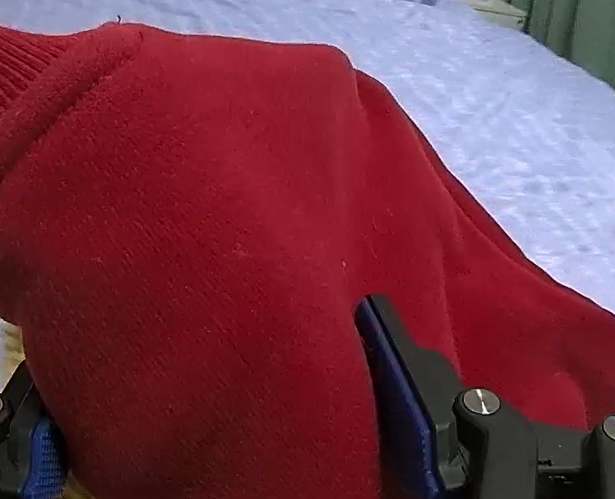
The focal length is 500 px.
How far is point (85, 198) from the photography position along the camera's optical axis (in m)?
0.080

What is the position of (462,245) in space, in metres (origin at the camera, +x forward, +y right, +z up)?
(0.160, 0.051, 0.000)

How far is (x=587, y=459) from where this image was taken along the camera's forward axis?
76mm

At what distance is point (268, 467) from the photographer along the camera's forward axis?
8.0 cm

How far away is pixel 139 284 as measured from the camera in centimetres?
8.0

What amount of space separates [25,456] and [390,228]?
0.355ft

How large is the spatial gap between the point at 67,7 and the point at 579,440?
1175mm

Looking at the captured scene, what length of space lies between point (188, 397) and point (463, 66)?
3.288 ft

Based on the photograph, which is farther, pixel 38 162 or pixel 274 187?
pixel 274 187

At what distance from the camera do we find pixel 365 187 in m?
0.142

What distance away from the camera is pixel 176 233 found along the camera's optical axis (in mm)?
84

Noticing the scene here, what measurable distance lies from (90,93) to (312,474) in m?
0.079

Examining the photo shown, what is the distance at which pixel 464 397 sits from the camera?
0.086 metres

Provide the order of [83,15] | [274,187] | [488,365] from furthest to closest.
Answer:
[83,15], [488,365], [274,187]

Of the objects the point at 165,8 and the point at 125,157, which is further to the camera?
the point at 165,8

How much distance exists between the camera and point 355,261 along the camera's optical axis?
0.129 metres

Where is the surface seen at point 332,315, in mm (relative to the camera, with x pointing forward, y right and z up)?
(93, 5, -12)

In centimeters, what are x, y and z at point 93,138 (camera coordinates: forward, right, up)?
(8.2, -3.8, 1.9)

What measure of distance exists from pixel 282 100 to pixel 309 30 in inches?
36.95

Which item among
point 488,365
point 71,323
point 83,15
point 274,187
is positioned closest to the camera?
point 71,323

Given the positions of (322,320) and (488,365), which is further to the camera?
(488,365)

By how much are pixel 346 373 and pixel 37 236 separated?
0.060 m

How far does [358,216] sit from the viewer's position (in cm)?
13.5
